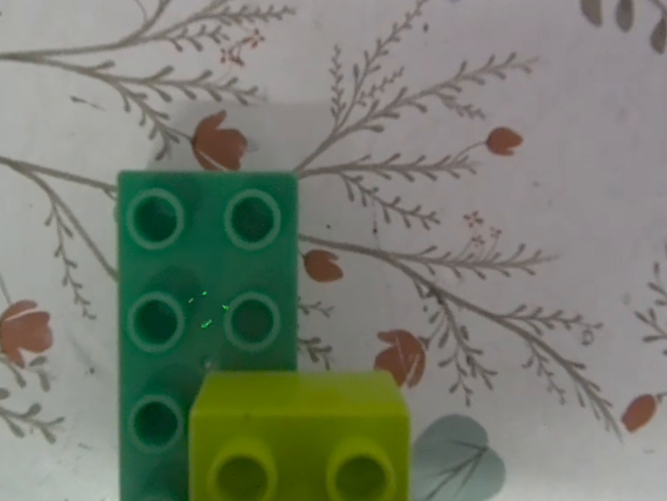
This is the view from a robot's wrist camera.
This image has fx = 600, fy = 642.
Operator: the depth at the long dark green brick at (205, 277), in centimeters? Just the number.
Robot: 10.0
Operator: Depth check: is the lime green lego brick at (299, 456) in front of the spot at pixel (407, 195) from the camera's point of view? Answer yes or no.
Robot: yes
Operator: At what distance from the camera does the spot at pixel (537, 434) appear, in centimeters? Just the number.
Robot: 13.2
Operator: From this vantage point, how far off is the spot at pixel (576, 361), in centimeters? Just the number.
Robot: 13.1
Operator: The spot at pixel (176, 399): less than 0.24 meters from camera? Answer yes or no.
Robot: yes
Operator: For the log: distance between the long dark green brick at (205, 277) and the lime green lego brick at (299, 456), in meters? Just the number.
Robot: 0.033
